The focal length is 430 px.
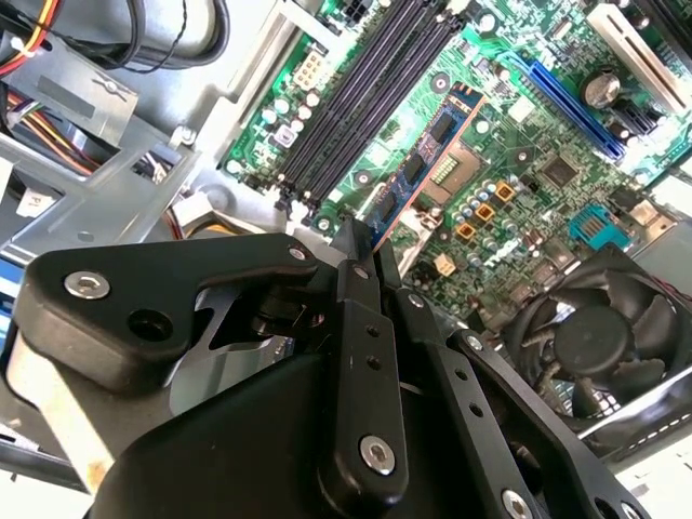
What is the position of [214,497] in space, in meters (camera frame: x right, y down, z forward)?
(-0.017, 0.031, 0.054)

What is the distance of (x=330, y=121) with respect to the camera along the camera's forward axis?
10.22 inches

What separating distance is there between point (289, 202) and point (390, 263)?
6.23 inches

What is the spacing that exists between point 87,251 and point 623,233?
1.029 feet

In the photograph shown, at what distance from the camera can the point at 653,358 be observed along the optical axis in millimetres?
209

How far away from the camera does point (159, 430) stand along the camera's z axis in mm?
60

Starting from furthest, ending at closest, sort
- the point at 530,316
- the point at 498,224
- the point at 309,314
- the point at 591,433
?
the point at 498,224, the point at 530,316, the point at 591,433, the point at 309,314

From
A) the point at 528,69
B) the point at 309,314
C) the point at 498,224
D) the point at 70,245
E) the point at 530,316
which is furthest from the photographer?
the point at 498,224

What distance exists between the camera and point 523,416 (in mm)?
97

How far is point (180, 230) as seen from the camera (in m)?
0.27

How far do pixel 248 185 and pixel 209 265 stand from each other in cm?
20.6

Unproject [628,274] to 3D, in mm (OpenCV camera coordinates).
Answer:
(161, 9, 241)

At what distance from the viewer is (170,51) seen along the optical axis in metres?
0.23

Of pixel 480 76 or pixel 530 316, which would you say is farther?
pixel 530 316

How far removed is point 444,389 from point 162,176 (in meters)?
0.21

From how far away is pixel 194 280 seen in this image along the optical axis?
0.274 feet

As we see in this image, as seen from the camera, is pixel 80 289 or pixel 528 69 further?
pixel 528 69

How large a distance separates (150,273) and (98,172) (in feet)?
0.51

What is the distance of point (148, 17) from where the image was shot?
9.37 inches

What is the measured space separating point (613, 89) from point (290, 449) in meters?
0.29

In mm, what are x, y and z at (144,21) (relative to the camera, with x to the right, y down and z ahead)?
(-107, -126, 225)

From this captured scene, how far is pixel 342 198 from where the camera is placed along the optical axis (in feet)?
0.96

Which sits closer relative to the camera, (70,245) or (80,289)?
(80,289)
